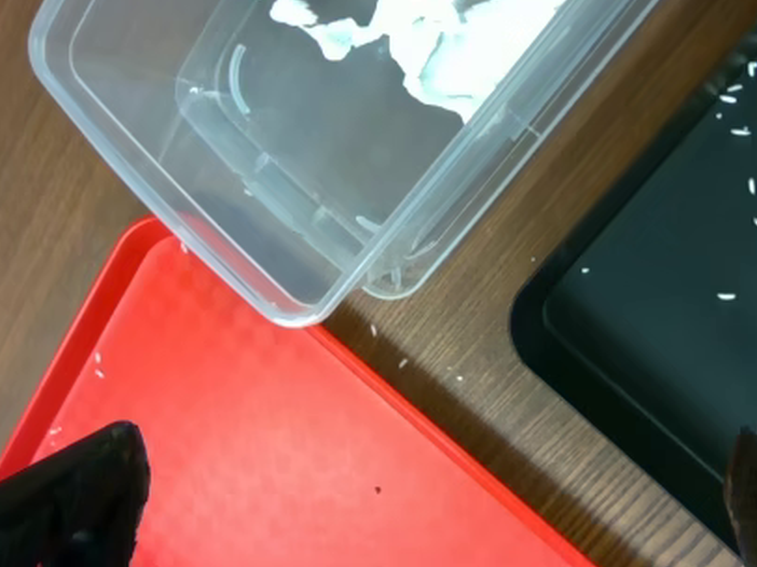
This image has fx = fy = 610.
The black tray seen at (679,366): left or right of the hand? Right.
How much further along its pointing direction must the tool tip go to reach the level of the black tray? Around 16 cm.
